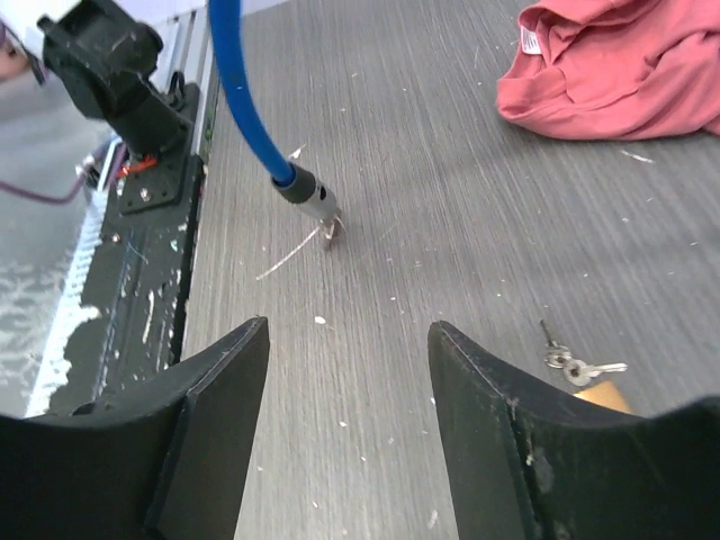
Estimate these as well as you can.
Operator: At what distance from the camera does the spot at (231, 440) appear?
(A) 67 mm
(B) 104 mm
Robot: (B) 104 mm
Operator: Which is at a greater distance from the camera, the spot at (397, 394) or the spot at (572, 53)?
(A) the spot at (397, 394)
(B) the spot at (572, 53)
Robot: (B) the spot at (572, 53)
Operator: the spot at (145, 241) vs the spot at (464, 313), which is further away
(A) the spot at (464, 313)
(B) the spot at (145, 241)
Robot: (B) the spot at (145, 241)
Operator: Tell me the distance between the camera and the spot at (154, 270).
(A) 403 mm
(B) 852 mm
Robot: (A) 403 mm
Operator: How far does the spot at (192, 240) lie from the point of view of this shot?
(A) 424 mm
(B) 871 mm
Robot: (A) 424 mm
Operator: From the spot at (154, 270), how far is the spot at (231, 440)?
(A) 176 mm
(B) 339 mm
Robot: (B) 339 mm
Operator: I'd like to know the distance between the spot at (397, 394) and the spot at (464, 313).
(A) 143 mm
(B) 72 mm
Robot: (B) 72 mm
